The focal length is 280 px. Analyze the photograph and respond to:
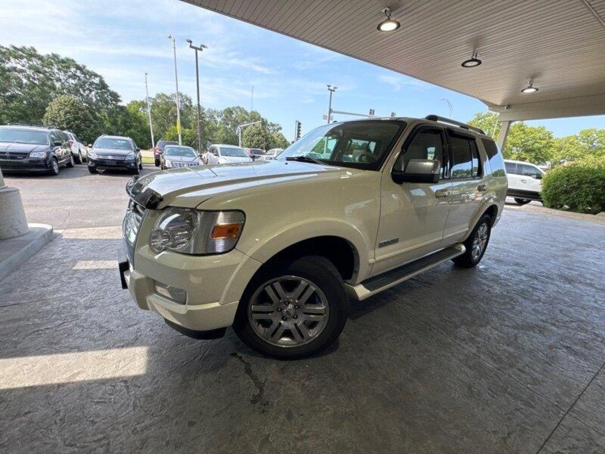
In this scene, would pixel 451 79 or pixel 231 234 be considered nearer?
pixel 231 234

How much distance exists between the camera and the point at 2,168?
8.59m

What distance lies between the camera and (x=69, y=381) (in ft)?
5.77

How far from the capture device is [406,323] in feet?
8.45

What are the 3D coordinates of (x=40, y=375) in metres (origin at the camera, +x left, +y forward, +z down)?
(1.71, 1.79, 0.97)

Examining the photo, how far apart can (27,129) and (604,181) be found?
20229 mm

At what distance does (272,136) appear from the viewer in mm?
66625

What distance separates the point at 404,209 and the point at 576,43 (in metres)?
8.03

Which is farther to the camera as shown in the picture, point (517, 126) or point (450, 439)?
point (517, 126)

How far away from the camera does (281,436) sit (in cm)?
149

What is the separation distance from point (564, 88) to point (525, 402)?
12.5 m

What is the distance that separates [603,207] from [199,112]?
25.4 meters

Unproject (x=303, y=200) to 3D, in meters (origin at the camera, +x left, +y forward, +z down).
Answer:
(-0.01, 1.77, -0.17)

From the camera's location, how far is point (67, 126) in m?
35.2

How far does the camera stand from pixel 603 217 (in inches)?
363

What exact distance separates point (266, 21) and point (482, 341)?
7216 mm

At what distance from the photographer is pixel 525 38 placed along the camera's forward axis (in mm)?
6328

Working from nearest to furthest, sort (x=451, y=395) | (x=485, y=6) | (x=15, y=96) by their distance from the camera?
(x=451, y=395) → (x=485, y=6) → (x=15, y=96)

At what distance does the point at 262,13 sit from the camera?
586 centimetres

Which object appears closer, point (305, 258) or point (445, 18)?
point (305, 258)

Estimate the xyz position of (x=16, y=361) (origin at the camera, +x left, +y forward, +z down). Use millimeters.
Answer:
(1969, 1892, 923)

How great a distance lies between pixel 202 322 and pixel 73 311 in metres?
1.76

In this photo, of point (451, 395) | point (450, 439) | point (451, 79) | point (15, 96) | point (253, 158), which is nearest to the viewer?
point (450, 439)
